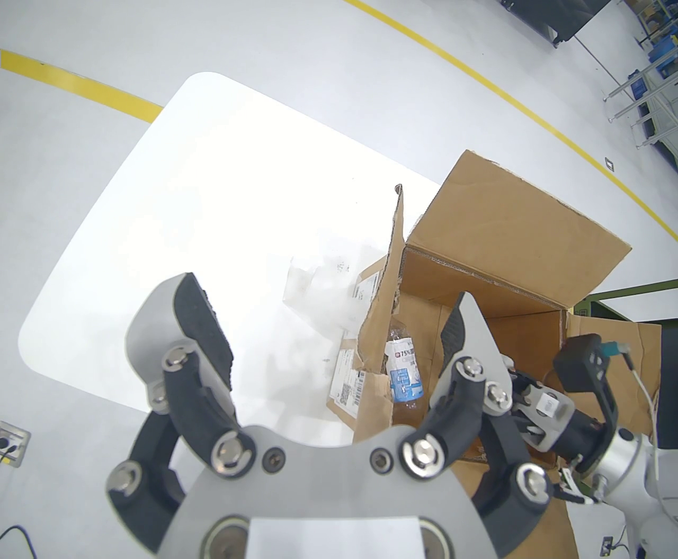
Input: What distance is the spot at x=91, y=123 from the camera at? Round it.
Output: 38 inches
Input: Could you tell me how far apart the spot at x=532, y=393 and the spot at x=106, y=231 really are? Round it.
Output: 25 inches
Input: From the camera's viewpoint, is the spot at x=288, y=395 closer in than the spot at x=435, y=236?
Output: no
